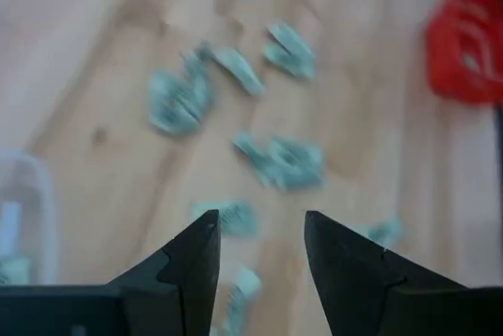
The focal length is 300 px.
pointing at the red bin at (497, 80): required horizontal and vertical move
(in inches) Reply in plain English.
Go 11.8 in to the right and 1.4 in up.
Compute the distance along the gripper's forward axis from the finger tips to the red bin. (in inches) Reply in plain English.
About 10.8 in, forward only.
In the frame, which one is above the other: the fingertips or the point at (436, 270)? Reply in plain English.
The fingertips appear above the point at (436, 270) in the frame.
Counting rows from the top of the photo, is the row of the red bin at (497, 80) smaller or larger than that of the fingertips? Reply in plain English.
The row number is smaller for the red bin at (497, 80).
